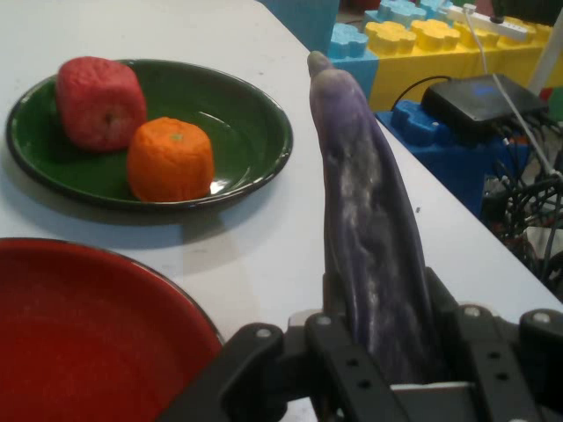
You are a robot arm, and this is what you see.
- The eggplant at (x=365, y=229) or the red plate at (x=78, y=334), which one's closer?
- the eggplant
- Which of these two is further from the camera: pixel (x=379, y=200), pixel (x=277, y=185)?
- pixel (x=277, y=185)
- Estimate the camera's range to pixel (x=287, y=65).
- approx. 639 mm
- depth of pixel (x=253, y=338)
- approx. 136 mm
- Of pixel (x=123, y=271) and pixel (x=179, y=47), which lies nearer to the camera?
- pixel (x=123, y=271)
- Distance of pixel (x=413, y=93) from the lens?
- approx. 1420 mm
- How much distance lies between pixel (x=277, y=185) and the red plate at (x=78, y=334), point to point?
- approx. 206 mm
